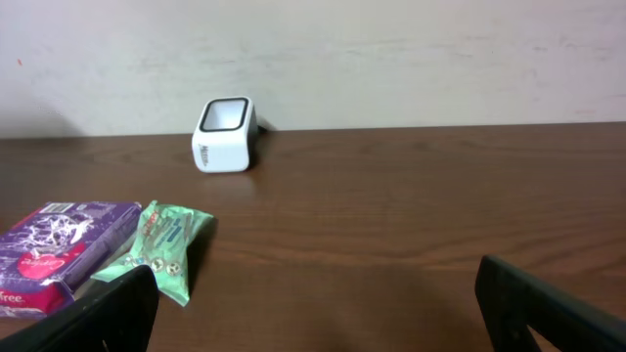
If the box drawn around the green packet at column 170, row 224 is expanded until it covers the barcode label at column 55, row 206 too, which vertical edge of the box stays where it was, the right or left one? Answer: right
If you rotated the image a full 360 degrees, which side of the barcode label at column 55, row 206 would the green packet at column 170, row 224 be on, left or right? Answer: right
